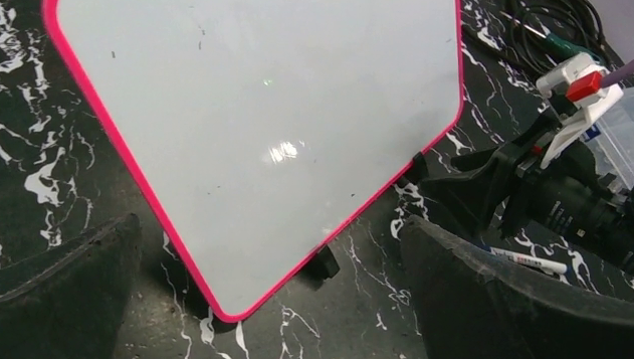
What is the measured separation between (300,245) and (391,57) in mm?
182

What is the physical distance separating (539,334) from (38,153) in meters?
0.419

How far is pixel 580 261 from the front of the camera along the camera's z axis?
52.2 cm

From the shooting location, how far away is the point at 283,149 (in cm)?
32.6

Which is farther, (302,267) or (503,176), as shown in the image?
(302,267)

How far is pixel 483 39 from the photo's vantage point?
25.43 inches

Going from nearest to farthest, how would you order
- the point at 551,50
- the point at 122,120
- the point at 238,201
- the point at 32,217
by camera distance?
the point at 122,120, the point at 238,201, the point at 32,217, the point at 551,50

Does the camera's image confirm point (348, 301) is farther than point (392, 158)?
No

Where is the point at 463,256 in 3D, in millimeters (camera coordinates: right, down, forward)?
(34, 18, 105)

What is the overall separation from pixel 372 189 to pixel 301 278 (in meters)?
0.109

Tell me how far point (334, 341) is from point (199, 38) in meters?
0.280

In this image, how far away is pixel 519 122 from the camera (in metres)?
0.593

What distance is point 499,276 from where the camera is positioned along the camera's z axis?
92 mm

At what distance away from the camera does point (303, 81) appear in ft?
1.050

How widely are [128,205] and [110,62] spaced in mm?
192

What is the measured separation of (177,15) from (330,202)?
209 millimetres

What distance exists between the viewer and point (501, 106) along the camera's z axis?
594mm

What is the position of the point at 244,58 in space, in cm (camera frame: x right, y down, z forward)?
(-4.7, -7.9, 27.8)

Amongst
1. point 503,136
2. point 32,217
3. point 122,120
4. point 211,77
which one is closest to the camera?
point 122,120

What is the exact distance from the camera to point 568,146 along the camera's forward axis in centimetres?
36.2

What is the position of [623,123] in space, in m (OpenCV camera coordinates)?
(0.395, -0.073, 0.593)

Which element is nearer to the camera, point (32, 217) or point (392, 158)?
point (32, 217)

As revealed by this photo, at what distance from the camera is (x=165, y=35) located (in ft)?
0.778
